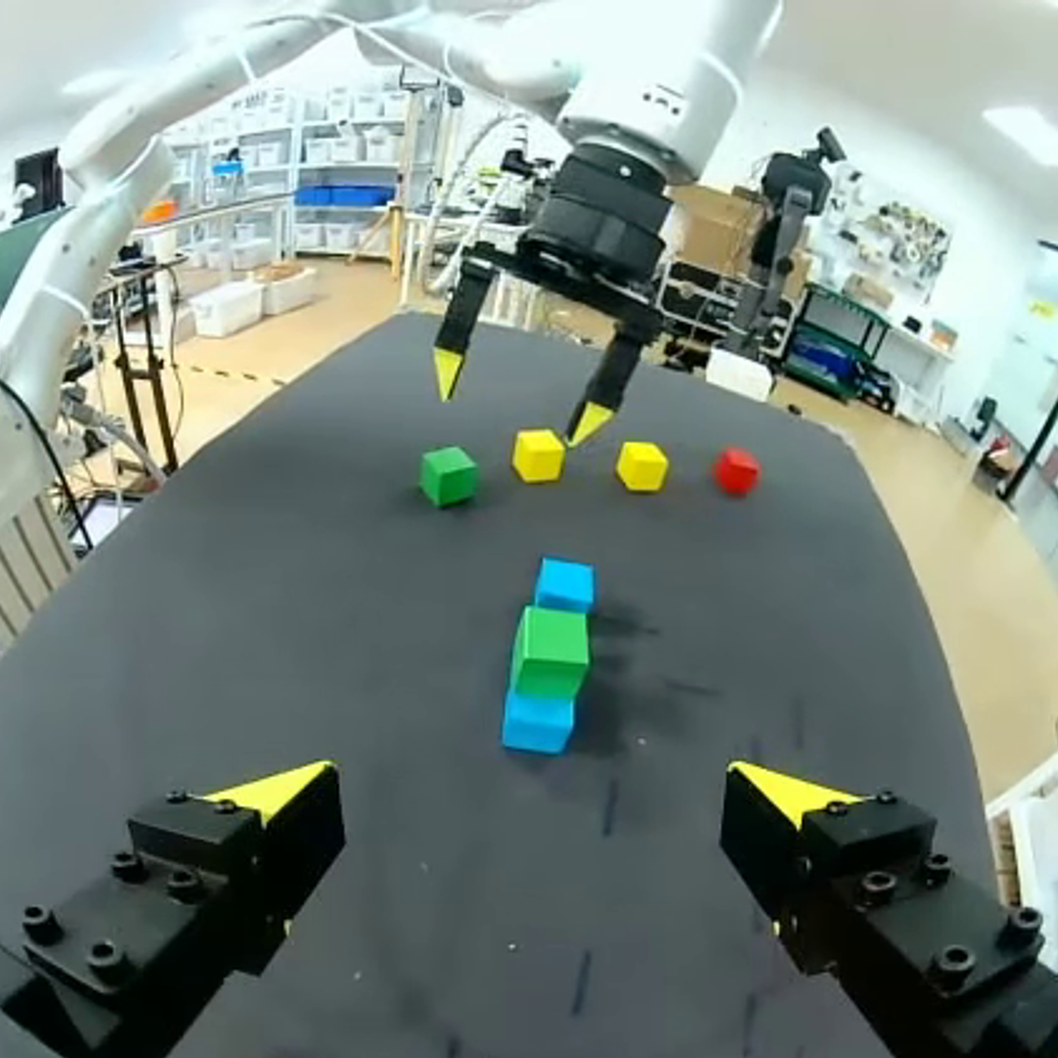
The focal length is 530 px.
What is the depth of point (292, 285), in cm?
255.4
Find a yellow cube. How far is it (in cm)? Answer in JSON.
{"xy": [644, 466], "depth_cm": 43.3}
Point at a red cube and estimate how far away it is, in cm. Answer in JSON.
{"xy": [732, 471], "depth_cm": 46.9}
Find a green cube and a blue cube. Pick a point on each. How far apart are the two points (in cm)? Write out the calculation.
Green cube: at (549, 647), depth ≈ 23.4 cm
Blue cube: at (566, 589), depth ≈ 30.5 cm
Gap in the image plane ≈ 2.7 cm
Depth gap = 30.5 − 23.4 = 7.1 cm
Total distance = √(gap in the image plane² + depth gap²) = √(2.7² + 7.1²) = 7.6 cm
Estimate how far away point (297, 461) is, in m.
0.390
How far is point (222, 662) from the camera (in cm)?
25.3
